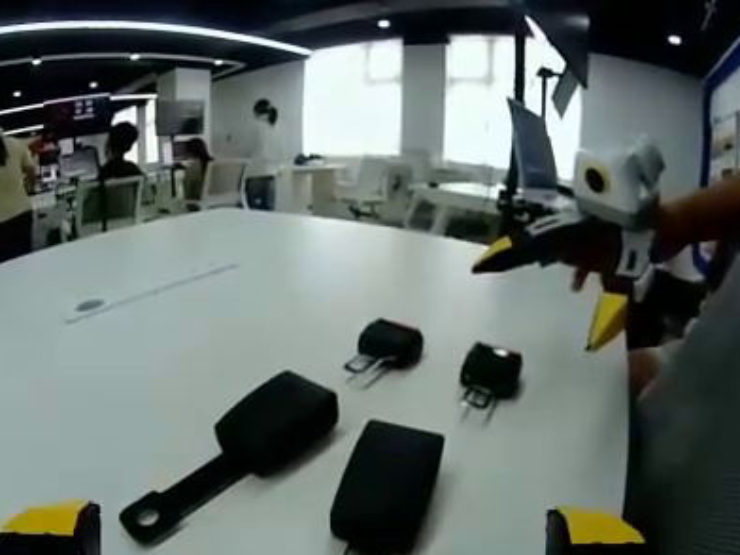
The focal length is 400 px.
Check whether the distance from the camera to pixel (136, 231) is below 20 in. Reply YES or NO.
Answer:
NO.
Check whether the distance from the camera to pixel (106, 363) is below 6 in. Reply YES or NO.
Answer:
NO.
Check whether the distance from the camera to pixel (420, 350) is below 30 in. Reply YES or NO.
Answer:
YES.
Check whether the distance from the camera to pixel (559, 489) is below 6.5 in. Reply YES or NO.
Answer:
NO.
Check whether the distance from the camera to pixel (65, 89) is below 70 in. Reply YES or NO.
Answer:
NO.
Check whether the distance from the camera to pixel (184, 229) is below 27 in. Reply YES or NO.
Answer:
NO.
